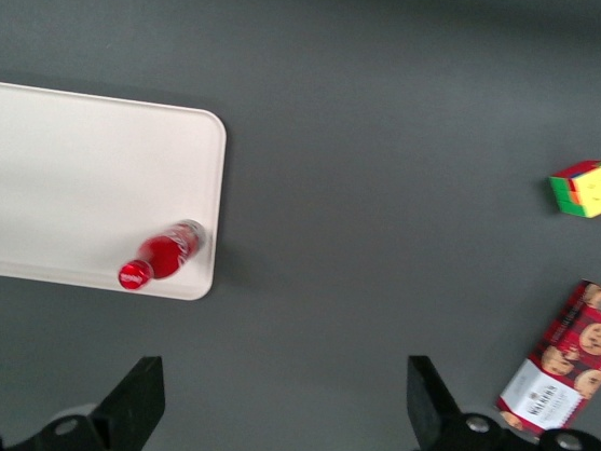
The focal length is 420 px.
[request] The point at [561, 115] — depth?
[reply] Roughly 21.9 inches.
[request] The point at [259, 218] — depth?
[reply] Roughly 23.1 inches.
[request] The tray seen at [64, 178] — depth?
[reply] Roughly 22.7 inches.
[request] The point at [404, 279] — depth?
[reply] Roughly 23.6 inches.
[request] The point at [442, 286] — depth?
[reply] Roughly 23.7 inches.
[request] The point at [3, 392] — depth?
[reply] Roughly 25.1 inches.
